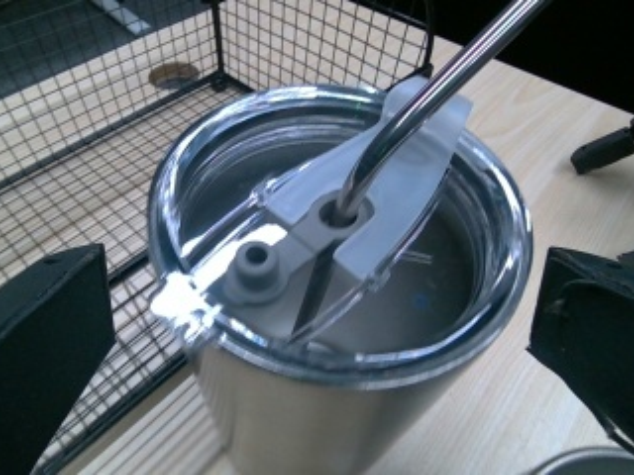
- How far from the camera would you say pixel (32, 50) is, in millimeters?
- Around 1501 mm.
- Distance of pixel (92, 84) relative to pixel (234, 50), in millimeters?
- Around 148 mm.
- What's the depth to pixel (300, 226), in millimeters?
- Around 104 mm.
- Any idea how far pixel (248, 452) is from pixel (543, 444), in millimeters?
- Around 168 mm.
